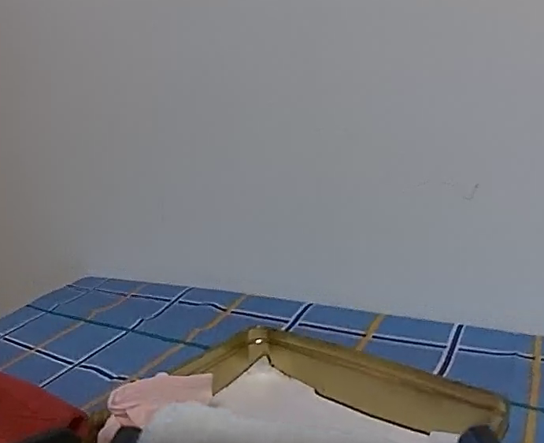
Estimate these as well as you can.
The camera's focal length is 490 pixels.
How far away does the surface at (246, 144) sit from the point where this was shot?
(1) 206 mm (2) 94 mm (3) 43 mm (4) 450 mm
(4)

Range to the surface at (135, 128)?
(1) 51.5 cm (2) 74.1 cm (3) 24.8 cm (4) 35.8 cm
(1)

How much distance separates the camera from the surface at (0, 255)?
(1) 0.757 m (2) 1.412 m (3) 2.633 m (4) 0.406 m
(1)

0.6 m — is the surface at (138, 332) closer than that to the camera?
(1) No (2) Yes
(2)

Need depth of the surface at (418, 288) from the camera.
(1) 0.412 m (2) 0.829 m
(1)

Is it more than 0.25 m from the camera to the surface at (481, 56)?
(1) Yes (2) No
(1)

